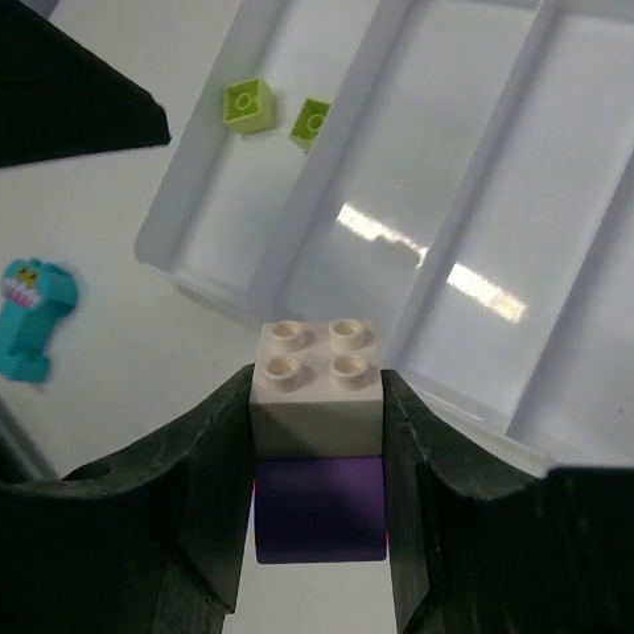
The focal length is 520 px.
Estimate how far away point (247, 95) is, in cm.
39.1
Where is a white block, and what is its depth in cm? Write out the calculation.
Pixel: (316, 396)
Edges: (251, 390), (380, 387)
Size in pixels = sqrt((380 - 251)^2 + (390 - 387)^2) = 129 px
Real size ≈ 3.1 cm
Distance = focal length * real size / size in pixels = 520 * 3.1 / 129 = 12.5 cm
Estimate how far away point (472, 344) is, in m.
0.317
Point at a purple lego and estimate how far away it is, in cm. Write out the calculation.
Pixel: (318, 507)
Edges: (318, 460), (321, 561)
Size in pixels = sqrt((321 - 318)^2 + (561 - 460)^2) = 101 px
Real size ≈ 2.3 cm
Distance = focal length * real size / size in pixels = 520 * 2.3 / 101 = 11.8 cm
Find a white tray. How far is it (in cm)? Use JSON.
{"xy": [521, 192], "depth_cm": 32.0}
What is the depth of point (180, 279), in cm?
40.4
